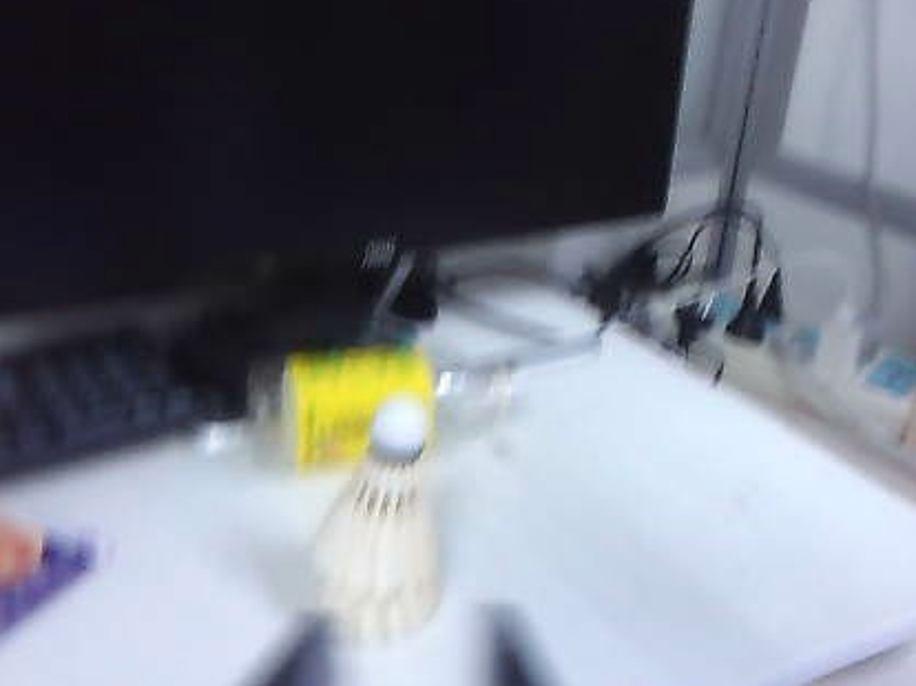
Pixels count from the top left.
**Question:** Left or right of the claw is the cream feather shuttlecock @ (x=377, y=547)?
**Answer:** Left.

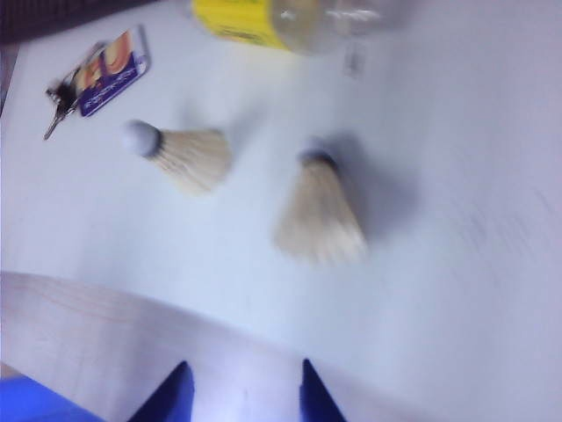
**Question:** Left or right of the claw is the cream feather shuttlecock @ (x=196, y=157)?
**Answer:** Left.

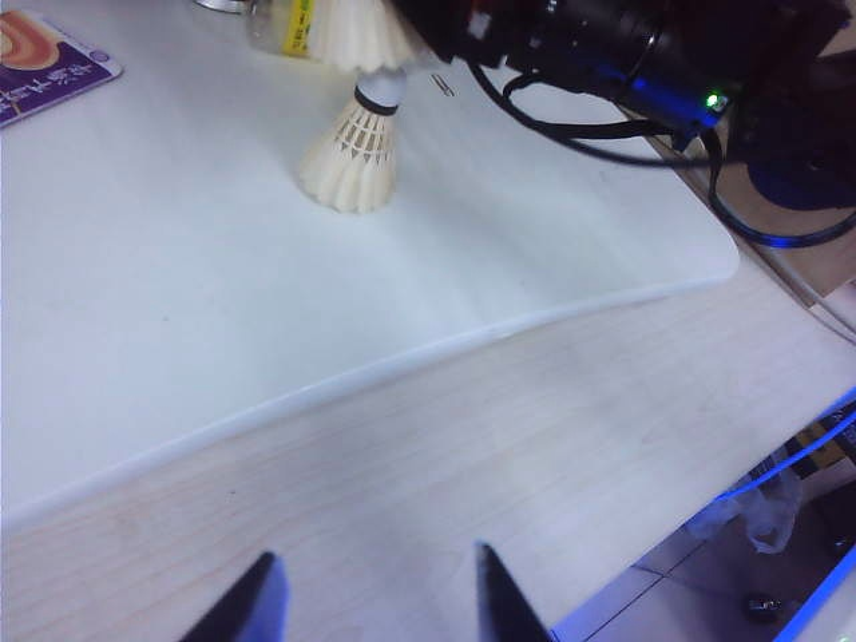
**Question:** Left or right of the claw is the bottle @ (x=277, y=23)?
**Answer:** Left.

